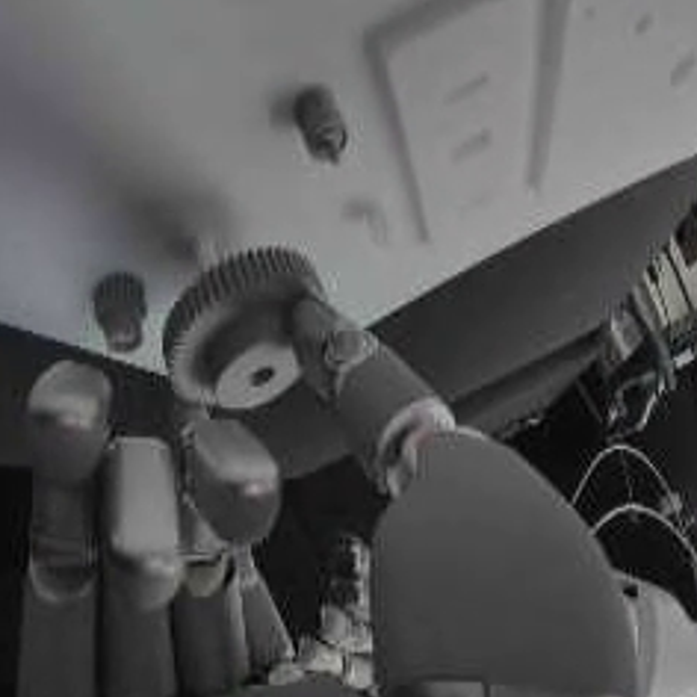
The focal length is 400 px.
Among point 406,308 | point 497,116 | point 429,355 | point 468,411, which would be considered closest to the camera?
point 497,116

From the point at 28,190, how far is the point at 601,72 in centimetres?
21.5

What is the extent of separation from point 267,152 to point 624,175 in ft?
0.740

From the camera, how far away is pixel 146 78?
0.092 m

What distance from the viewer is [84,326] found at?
15.5cm

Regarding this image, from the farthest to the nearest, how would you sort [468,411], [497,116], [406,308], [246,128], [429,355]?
[468,411] > [429,355] > [406,308] > [497,116] > [246,128]

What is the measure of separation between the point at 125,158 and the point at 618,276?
50.5 cm

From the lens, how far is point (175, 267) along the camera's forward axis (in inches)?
6.18

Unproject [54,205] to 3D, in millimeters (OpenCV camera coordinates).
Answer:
(-91, -41, 104)

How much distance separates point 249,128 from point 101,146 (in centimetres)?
4.6

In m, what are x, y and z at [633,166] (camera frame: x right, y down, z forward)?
(0.181, -0.100, 0.216)

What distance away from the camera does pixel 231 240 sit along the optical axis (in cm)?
16.0

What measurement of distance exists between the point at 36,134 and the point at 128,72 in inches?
1.15

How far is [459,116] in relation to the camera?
0.145 meters

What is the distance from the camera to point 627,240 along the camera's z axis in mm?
336

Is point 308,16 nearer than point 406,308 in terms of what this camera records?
Yes

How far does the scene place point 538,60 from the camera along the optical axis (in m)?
0.131

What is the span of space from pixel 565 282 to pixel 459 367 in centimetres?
16.9

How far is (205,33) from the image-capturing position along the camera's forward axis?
0.091 meters

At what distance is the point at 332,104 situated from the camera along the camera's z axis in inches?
4.71

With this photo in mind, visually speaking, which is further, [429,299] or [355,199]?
[429,299]

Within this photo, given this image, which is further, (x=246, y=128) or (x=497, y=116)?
(x=497, y=116)

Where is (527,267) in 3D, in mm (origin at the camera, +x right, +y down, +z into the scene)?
(145, -56, 310)
